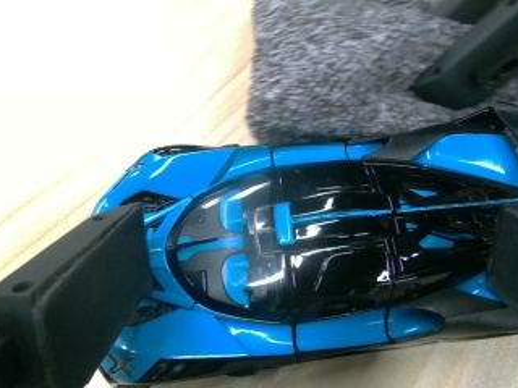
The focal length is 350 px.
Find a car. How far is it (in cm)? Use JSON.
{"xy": [322, 240], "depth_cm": 8.5}
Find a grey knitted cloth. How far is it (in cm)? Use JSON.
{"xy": [347, 50], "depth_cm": 11.2}
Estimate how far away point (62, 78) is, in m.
0.152
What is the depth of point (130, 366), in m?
0.077
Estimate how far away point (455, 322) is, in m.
0.086
